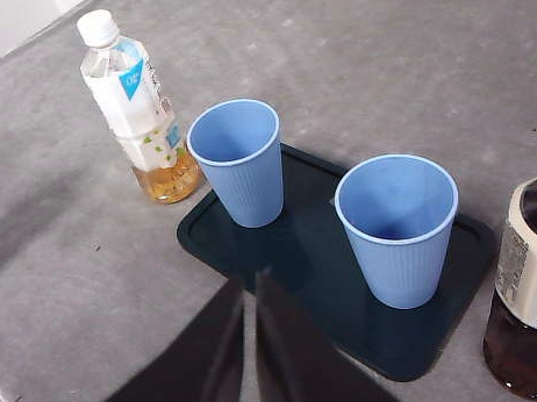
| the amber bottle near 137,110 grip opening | 0.059 meters |
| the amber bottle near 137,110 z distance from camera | 0.483 meters |
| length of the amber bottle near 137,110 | 0.210 meters |
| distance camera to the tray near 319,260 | 0.470 meters |
